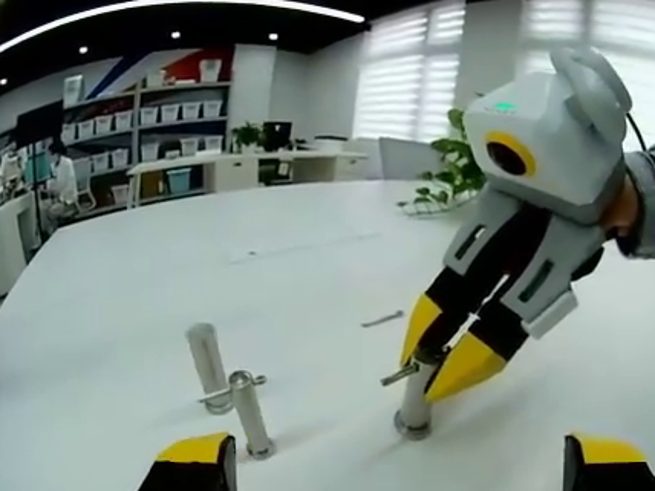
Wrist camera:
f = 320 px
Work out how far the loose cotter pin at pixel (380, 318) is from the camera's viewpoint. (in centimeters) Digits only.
32.8
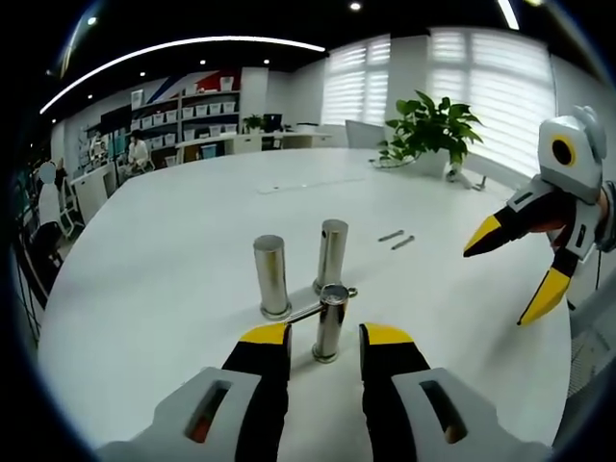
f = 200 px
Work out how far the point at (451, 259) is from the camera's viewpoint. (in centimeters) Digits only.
23.2
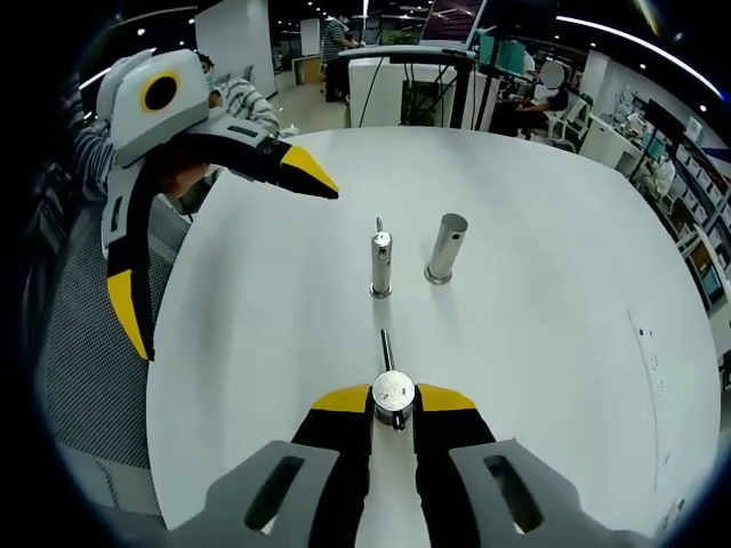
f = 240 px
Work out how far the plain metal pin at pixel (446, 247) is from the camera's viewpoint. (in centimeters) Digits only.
17.2
